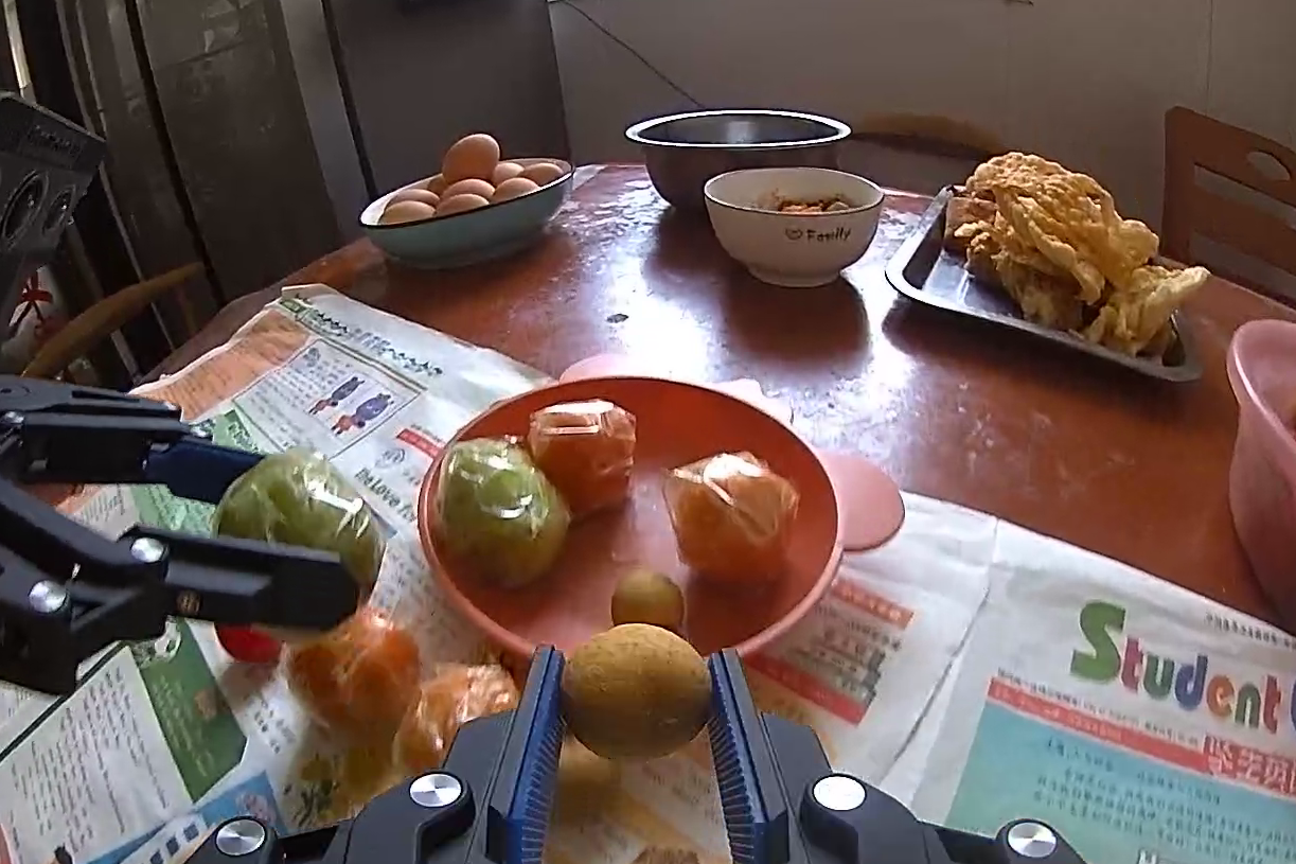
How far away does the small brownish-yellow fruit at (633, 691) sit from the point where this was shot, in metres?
Depth: 0.107 m.
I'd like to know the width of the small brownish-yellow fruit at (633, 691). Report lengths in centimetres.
About 2.6 cm across.
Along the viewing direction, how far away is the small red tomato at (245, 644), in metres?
It's 0.202 m away.
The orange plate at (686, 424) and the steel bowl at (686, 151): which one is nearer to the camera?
The orange plate is closest.
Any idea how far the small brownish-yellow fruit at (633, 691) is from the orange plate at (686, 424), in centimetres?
About 17.2 cm, straight-line.
